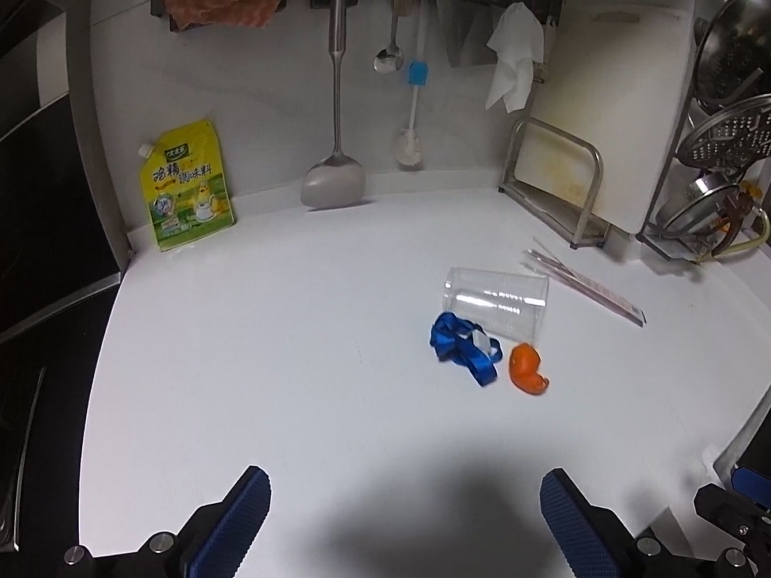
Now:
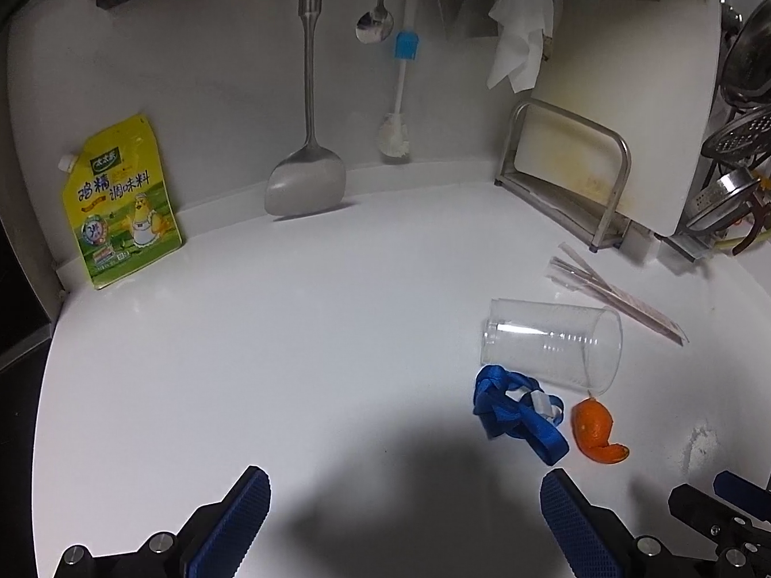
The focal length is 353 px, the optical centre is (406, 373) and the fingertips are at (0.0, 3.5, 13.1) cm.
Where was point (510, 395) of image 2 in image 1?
[460, 335]
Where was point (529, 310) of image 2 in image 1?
[477, 275]
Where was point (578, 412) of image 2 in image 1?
[513, 353]
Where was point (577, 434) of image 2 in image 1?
[510, 368]
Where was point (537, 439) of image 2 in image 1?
[472, 363]
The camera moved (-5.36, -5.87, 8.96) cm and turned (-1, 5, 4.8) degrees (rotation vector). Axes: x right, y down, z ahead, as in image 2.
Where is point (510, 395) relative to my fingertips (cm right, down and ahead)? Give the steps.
In image 1: (460, 335)
Lens distortion: small
Corrected for the turn = (460, 335) rotated by (1, -5, -4.8) degrees = (425, 326)
Shift in x = 425 − 510 = -85 px
Pixels from centre = 425 − 406 = 19 px
Depth = (focal length × move right − pixels from centre × move ahead) / shift = (353 × (-5.36) − 19 × 8.96) / (-85) = (-1892.08 − 170.24) / (-85) = -2062.32 / (-85) = 24.3 cm
Right of the camera ≈ 7.4 cm
Down from the camera ≈ 1.6 cm
From the fingertips = (right, down, depth) − fingertips = (7.4, 1.6, 24.3) − (0.0, 3.5, 13.1) = (7.4, -1.9, 11.2) cm
Between the fingers? no
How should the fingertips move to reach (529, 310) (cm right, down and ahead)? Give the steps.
In image 1: (477, 275)
Lens distortion: small
Corrected for the turn = (477, 275) rotated by (1, -5, -4.8) degrees = (437, 265)
Shift in x = 437 − 529 = -92 px
Pixels from centre = 437 − 406 = 31 px
Depth = (focal length × move right − pixels from centre × move ahead) / shift = (353 × (-5.36) − 31 × 8.96) / (-92) = (-1892.08 − 277.76) / (-92) = -2169.84 / (-92) = 23.6 cm
Right of the camera ≈ 8.7 cm
Down from the camera ≈ -4.4 cm
From the fingertips = (right, down, depth) − fingertips = (8.7, -4.4, 23.6) − (0.0, 3.5, 13.1) = (8.7, -7.9, 10.5) cm
Between the fingers? no
